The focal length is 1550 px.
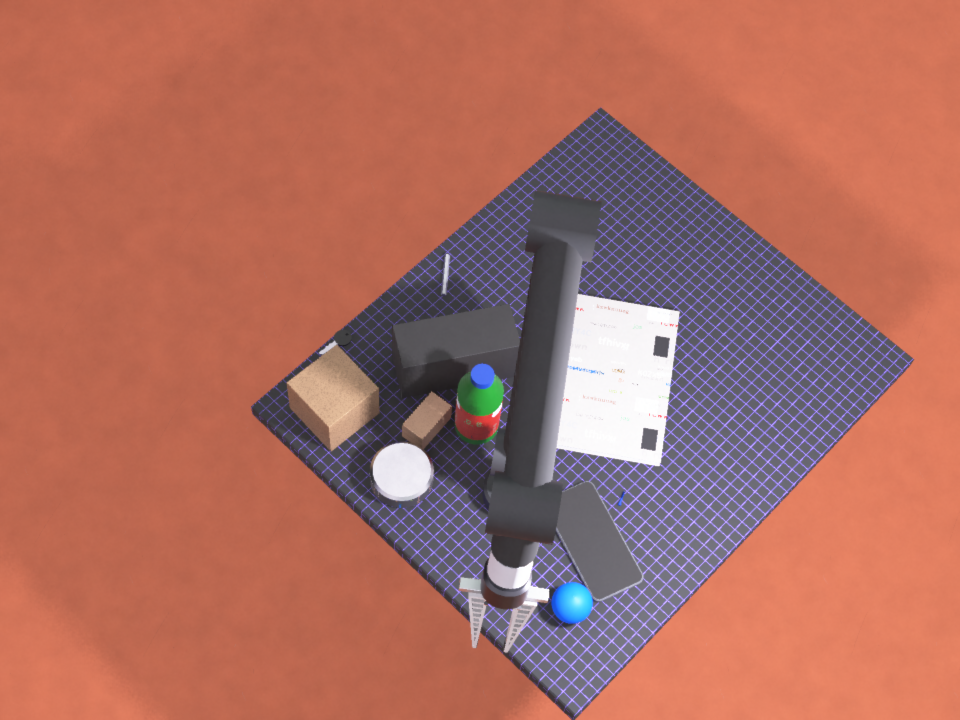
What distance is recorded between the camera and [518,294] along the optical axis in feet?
7.30

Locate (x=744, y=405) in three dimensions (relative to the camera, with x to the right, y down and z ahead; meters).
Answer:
(0.369, 0.063, 2.164)

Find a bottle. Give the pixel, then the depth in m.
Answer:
(478, 405), 2.013 m

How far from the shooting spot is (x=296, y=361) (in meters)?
3.04

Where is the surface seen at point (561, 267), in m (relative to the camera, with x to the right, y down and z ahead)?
(0.079, -0.089, 1.500)

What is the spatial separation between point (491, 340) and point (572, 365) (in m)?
0.14

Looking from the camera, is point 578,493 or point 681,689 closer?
point 578,493

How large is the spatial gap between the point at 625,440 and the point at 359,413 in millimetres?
364

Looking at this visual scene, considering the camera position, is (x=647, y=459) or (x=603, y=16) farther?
(x=603, y=16)

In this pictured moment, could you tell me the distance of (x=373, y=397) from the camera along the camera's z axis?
2068 mm

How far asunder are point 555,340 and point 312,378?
63.8 cm

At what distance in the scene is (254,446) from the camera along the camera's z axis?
9.692 ft

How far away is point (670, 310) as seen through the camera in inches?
87.06

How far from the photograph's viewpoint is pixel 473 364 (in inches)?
82.56

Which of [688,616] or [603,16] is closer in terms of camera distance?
[688,616]

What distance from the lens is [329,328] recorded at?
3.07 meters

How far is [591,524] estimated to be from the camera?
6.775ft

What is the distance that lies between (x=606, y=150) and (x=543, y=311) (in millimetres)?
897
